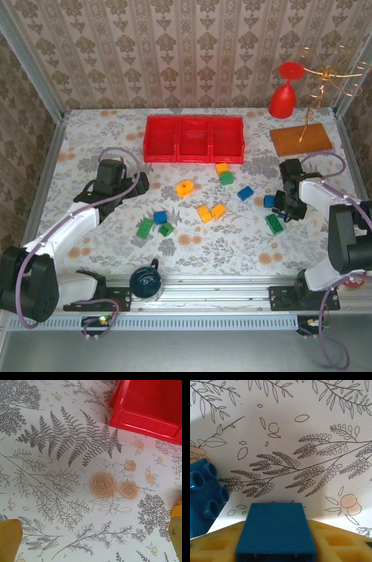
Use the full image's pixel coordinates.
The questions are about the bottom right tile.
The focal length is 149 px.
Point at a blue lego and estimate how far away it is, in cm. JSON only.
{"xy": [275, 531], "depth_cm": 7.0}
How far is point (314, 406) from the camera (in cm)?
8.1
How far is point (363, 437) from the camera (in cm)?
8.5
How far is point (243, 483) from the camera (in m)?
0.094
